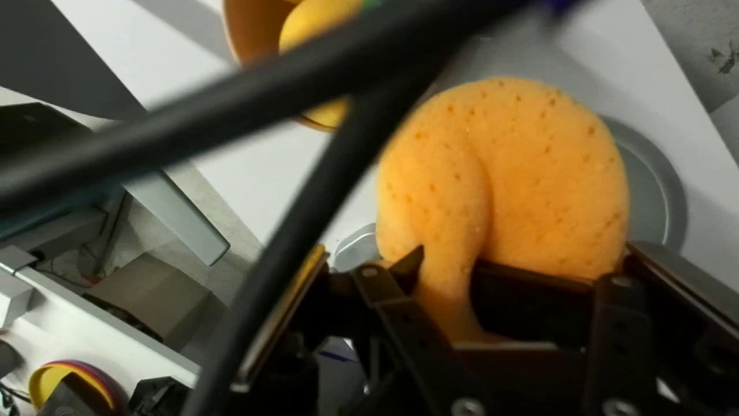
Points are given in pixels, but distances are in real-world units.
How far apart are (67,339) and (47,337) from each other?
4.2 cm

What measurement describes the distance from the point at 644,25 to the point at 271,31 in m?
0.21

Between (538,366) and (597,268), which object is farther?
(597,268)

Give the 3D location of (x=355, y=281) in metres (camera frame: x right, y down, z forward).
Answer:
(-0.004, 0.021, 0.125)

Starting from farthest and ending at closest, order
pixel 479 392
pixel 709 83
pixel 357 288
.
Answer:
pixel 709 83 → pixel 357 288 → pixel 479 392

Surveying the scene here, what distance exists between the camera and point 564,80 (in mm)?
260

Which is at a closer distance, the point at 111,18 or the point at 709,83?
the point at 111,18

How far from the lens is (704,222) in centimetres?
27.2

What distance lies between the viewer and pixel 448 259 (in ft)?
0.41

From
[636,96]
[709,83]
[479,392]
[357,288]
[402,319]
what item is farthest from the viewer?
[709,83]

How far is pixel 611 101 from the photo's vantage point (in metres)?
0.26

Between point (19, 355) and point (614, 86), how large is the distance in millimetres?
991

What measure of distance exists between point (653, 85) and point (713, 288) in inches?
7.42

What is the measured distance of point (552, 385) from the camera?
0.08 metres

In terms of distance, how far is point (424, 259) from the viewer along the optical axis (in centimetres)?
12.9

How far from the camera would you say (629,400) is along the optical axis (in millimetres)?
72

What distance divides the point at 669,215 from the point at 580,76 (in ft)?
0.36

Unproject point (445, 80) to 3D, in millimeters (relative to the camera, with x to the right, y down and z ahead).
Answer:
(49, -84, 274)

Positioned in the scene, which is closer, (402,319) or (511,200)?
(402,319)

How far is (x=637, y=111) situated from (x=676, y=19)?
1016 millimetres

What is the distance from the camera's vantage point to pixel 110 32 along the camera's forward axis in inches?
12.27

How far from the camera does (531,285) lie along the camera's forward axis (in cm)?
12.2

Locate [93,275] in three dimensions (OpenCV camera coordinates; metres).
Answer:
(-0.920, 0.220, 1.413)
